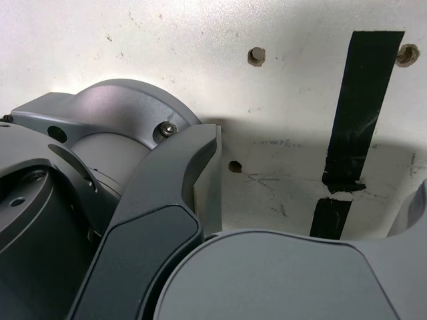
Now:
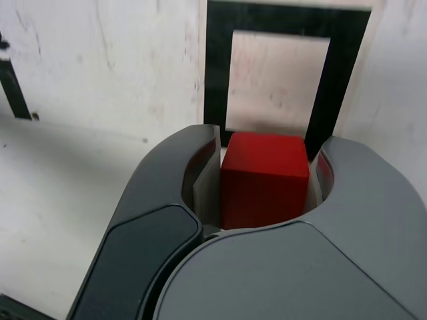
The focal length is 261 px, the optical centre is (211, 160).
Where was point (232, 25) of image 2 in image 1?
out of view
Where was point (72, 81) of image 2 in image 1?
out of view
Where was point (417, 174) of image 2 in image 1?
out of view
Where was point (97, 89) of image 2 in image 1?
out of view
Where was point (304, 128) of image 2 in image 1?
out of view
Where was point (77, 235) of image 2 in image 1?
out of view
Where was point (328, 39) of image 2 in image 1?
out of view
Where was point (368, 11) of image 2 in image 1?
out of view
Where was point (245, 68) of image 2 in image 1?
out of view
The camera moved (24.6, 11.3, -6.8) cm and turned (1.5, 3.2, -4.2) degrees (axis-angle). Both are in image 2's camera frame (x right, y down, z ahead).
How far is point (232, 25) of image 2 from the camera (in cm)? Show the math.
Match in image 1: out of view, so can't triangulate
Depth ~ 16.8 cm
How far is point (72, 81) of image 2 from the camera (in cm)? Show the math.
Match in image 1: out of view, so can't triangulate
Depth ~ 21.9 cm
